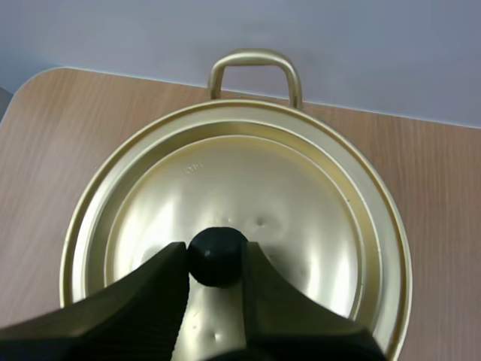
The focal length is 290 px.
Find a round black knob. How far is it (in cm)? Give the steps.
Location: (216, 255)
Endpoints: (210, 285), (220, 227)
Span in the image = sqrt((220 - 210)^2 + (285 - 227)^2) = 59 px
Actual span: about 2.5 cm
Distance from the camera = focal length * actual span / span in the image = 290 * 2.5 / 59 = 12.3 cm
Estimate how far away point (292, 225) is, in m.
0.14
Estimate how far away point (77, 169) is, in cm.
25.2
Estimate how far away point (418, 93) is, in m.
0.20
